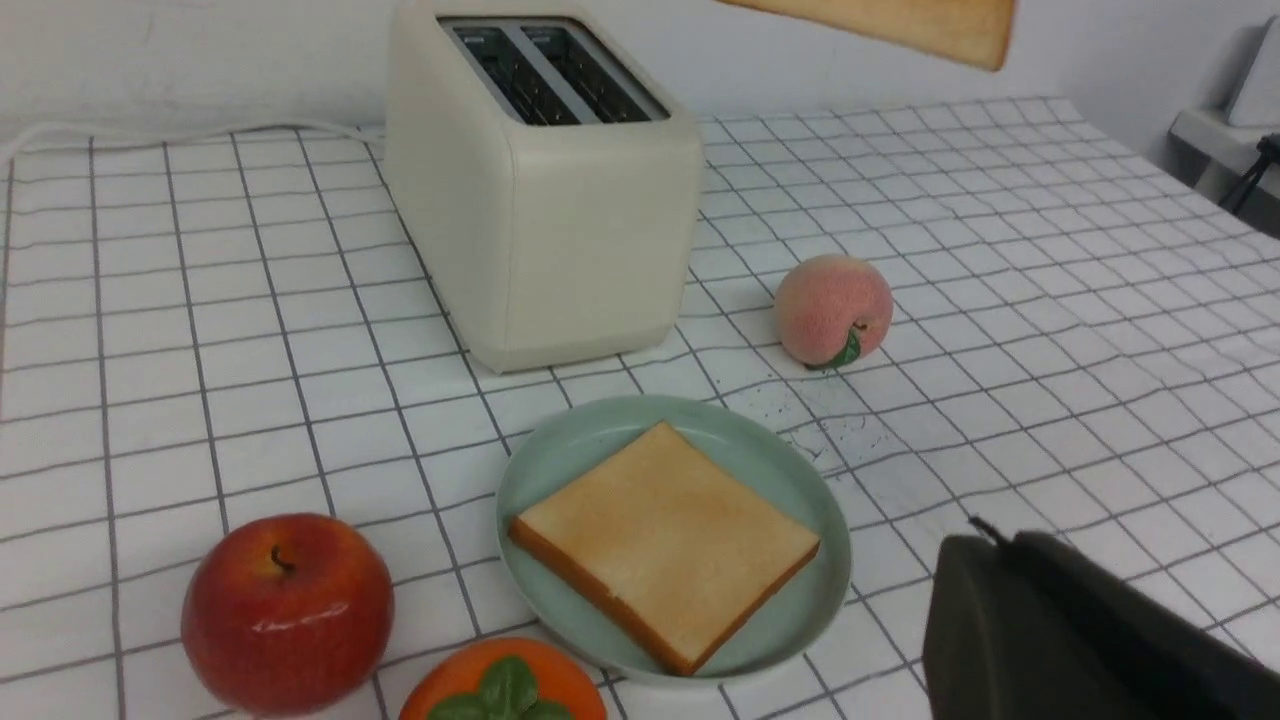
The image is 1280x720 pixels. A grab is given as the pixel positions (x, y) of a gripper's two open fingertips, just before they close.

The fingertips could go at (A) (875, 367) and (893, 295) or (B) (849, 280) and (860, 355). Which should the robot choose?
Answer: B

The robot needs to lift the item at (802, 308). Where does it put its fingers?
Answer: [[771, 281], [900, 321]]

